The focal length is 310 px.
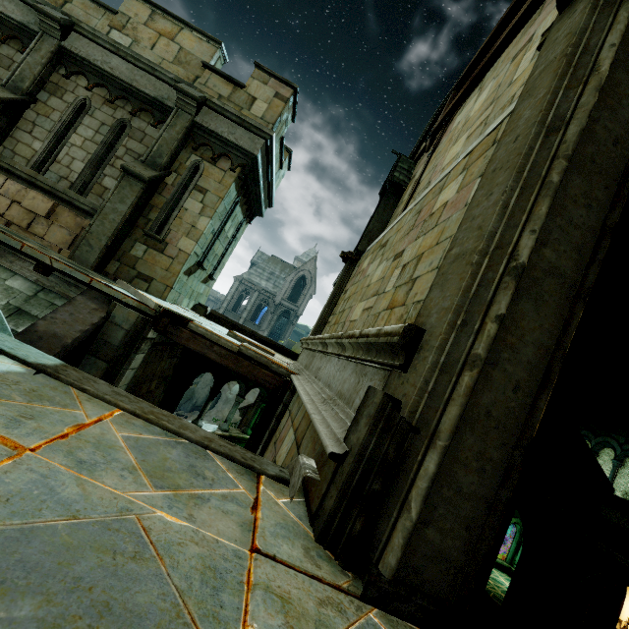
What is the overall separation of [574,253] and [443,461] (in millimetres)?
1375

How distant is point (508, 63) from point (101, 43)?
913 centimetres

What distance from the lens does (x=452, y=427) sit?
1568 millimetres

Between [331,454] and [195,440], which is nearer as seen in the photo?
[331,454]

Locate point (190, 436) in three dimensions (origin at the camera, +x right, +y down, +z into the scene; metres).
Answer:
(-0.85, 0.83, 2.14)

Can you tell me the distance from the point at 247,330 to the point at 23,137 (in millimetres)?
7601

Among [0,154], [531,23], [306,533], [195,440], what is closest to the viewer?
[306,533]

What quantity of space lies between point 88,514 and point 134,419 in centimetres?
103

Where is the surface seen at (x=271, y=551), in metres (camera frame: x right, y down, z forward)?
(-0.20, 1.08, 1.44)

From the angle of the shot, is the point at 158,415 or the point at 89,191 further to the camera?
the point at 89,191

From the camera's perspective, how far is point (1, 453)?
125cm

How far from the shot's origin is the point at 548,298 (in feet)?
5.69

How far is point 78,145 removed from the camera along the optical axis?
7613mm

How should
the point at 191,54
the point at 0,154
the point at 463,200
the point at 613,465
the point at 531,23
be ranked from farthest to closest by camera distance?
the point at 613,465, the point at 191,54, the point at 0,154, the point at 531,23, the point at 463,200

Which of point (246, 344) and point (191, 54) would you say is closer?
point (246, 344)

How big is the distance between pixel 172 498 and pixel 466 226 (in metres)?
2.41

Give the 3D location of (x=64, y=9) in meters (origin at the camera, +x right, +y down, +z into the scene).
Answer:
(-6.11, -7.45, 7.68)

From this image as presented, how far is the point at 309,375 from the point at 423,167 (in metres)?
6.81

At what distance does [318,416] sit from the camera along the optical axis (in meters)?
2.79

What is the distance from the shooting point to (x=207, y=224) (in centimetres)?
789

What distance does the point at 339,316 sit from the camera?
7836 millimetres

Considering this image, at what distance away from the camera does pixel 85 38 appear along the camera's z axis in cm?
764

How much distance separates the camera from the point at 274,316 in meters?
49.1
